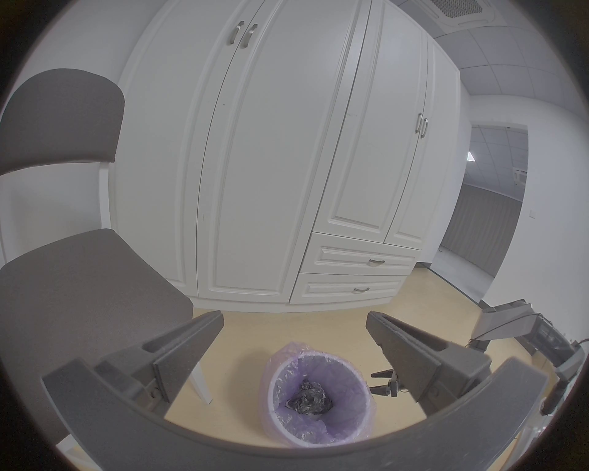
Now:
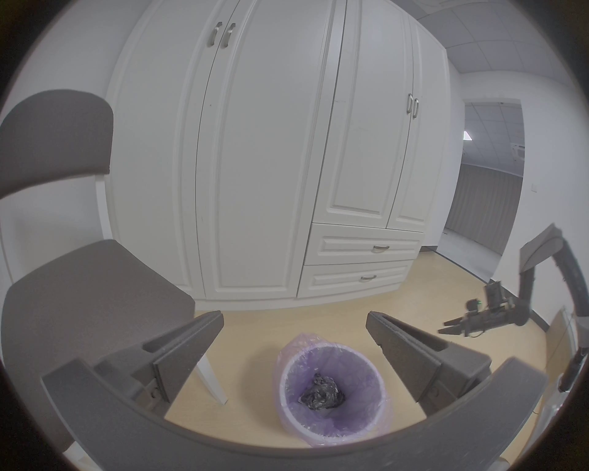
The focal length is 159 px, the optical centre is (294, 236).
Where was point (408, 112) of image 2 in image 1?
[416, 131]
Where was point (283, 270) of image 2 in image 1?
[279, 276]
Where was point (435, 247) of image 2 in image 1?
[429, 264]
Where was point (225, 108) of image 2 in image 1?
[238, 108]
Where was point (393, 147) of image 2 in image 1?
[399, 164]
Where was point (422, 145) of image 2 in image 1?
[426, 165]
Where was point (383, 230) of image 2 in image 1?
[380, 245]
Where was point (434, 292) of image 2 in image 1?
[425, 309]
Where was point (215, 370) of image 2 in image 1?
[202, 369]
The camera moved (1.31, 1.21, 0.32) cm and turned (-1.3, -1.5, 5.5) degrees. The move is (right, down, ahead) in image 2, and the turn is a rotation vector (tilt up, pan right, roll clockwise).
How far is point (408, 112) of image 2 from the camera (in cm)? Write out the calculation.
In image 1: (416, 131)
Lens distortion: too large to triangulate
Depth by eye ≈ 49.7 cm
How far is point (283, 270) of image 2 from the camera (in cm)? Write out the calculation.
In image 1: (279, 276)
Lens distortion: small
Without the rotation = (279, 276) rotated by (1.3, 1.5, -5.5) degrees = (287, 273)
Disparity in x = 287 - 283 = 4 px, too small to triangulate
Depth by eye ≈ 63.8 cm
